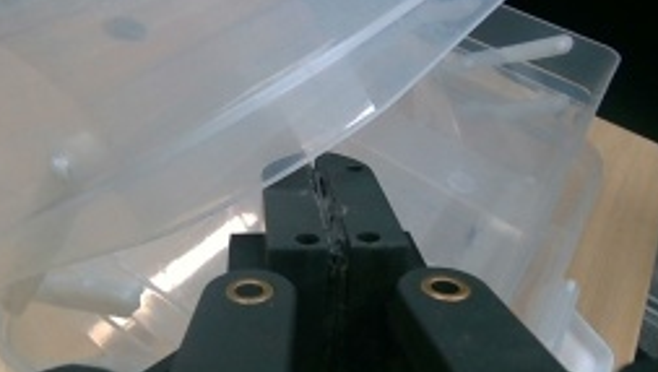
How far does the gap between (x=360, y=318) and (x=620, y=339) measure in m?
0.372

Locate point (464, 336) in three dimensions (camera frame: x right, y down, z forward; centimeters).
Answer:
(1.6, 1.8, 6.9)

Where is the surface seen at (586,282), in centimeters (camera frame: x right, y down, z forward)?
(18.6, 7.1, 42.8)

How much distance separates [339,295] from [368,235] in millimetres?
10

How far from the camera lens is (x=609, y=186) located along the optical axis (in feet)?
1.733

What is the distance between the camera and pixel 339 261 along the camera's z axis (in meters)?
0.090

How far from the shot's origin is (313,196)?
106mm

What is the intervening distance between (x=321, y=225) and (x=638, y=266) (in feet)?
1.434

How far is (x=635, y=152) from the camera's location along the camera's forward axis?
0.584 metres

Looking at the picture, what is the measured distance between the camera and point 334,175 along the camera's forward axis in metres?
0.118

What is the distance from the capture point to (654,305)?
1353mm

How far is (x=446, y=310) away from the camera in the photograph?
0.074 metres

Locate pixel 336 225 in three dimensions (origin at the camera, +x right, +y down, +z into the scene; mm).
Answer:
(1, 7, 96)

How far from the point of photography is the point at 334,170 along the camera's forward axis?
12.1cm

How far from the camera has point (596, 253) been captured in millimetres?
456

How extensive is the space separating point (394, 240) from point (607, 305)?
38.5 cm
